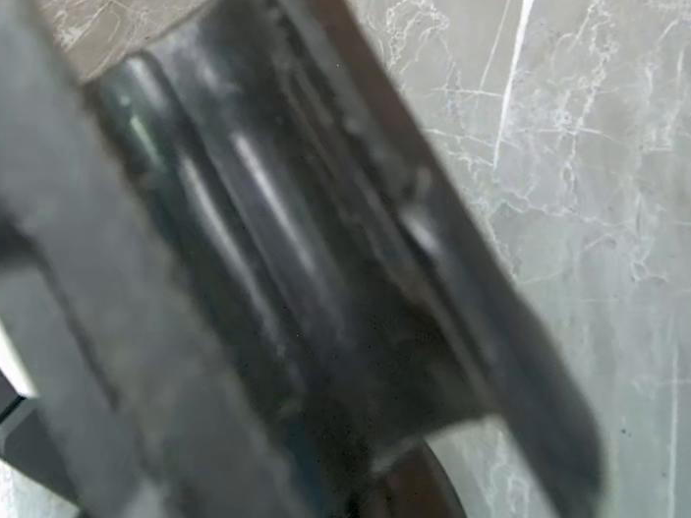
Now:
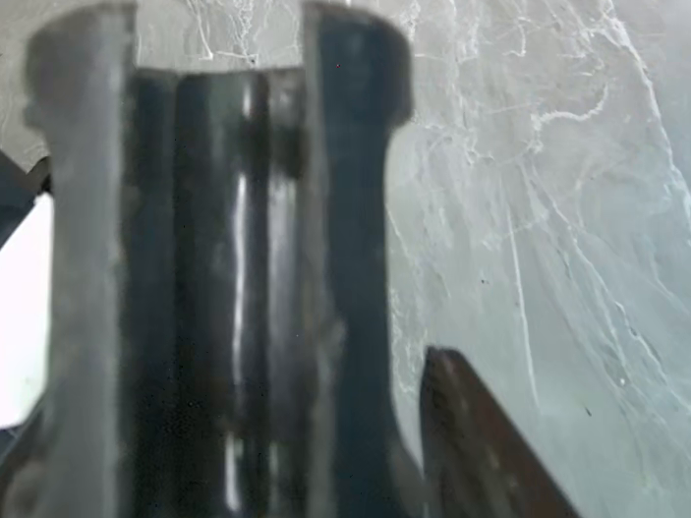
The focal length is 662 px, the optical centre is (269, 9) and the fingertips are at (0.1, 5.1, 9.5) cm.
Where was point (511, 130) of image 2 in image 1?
out of view
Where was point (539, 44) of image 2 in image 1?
out of view
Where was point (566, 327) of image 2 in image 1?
out of view
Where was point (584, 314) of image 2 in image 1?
out of view
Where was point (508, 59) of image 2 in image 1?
out of view
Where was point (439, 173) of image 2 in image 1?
[592, 281]
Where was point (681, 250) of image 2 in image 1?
out of view
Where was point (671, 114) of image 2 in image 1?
out of view
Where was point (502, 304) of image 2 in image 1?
[645, 468]
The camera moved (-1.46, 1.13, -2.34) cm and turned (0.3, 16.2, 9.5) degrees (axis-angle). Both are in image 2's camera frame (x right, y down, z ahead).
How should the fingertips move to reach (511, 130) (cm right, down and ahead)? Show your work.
In image 1: out of view, so can't triangulate
Depth by eye: about 29.1 cm
Right of the camera: about 10.7 cm
Down from the camera: about 4.9 cm
From the fingertips = (right, down, depth) - fingertips = (10.7, 4.9, 29.1) - (0.1, 5.1, 9.5) = (10.6, -0.2, 19.6) cm
If I closed now, would that point be between the fingertips? no
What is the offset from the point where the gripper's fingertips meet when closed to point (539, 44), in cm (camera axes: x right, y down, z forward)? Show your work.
In image 1: out of view, so can't triangulate
Depth by eye: about 31.7 cm
Right of the camera = (x - centre x) * depth / focal length = (539 - 269) * 31.7 / 662 = 12.9 cm
Down from the camera = (y - centre y) * depth / focal length = (44 - 9) * 31.7 / 662 = 1.7 cm
From the fingertips = (right, down, depth) - fingertips = (12.9, 1.7, 31.7) - (0.1, 5.1, 9.5) = (12.8, -3.4, 22.2) cm
If I closed now, would that point be between the fingertips? no
